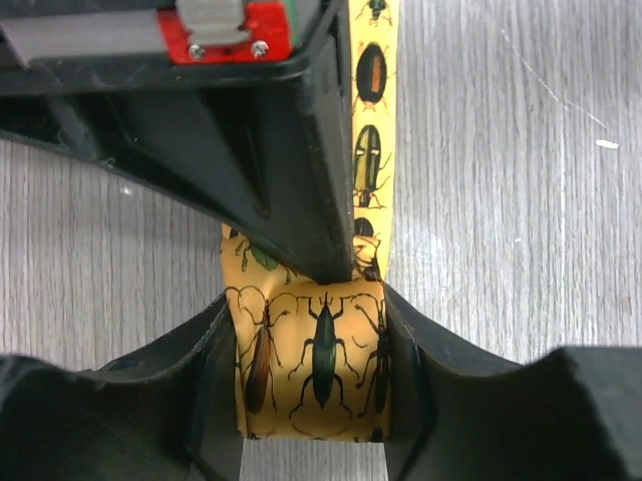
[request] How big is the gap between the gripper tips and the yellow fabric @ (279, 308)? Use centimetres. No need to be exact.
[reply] Right now, the yellow fabric @ (279, 308) is 4 centimetres from the gripper tips.
